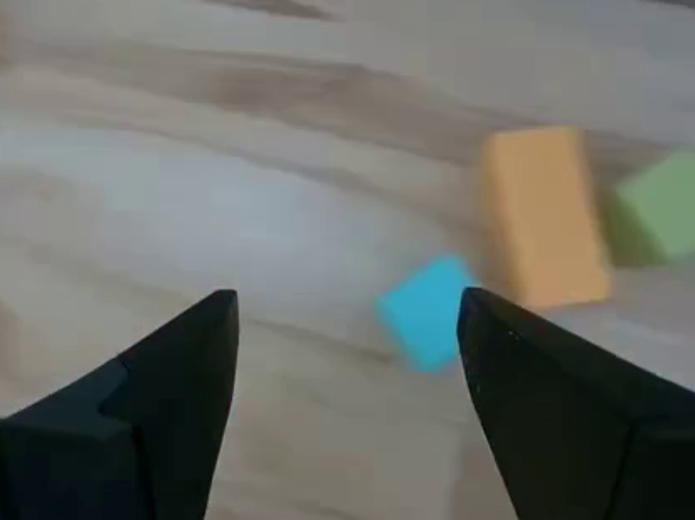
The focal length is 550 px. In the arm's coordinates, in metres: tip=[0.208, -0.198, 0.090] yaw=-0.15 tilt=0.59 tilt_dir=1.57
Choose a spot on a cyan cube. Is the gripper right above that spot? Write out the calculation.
Cyan cube: at (431, 313)
Where the gripper would land: (355, 328)
Offset right in the image ≈ 0.025 m
Offset up in the image ≈ 0.004 m
Image right, in the arm's axes = (cos(yaw), sin(yaw)) = (cos(-0.15), sin(-0.15)) = (0.989, -0.149)
Image up, in the arm's axes = (-sin(yaw), cos(yaw)) = (0.149, 0.989)
Move = offset right × image right + offset up × image up = 0.025 × (0.989, -0.149) + 0.004 × (0.149, 0.989) = (0.025, 0.000) m
Goal = tip + move = (0.208, -0.198) + (0.025, 0.000) = (0.233, -0.198) m
Distance to move = √(0.025² + 0.000²) = 0.025 m
Lined up (within 0.02 m)? 0.025 ≥ 0.02, so no
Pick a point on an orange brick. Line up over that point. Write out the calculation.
Orange brick: at (542, 217)
Where the gripper would land: (355, 328)
Offset right in the image ≈ 0.063 m
Offset up in the image ≈ 0.036 m
Image right, in the arm's axes = (cos(yaw), sin(yaw)) = (cos(-0.15), sin(-0.15)) = (0.989, -0.149)
Image up, in the arm's axes = (-sin(yaw), cos(yaw)) = (0.149, 0.989)
Move = offset right × image right + offset up × image up = 0.063 × (0.989, -0.149) + 0.036 × (0.149, 0.989) = (0.068, 0.026) m
Goal = tip + move = (0.208, -0.198) + (0.068, 0.026) = (0.276, -0.172) m
Distance to move = √(0.068² + 0.026²) = 0.073 m
Lined up to begin with (within 0.02 m)? 0.073 ≥ 0.02, so no
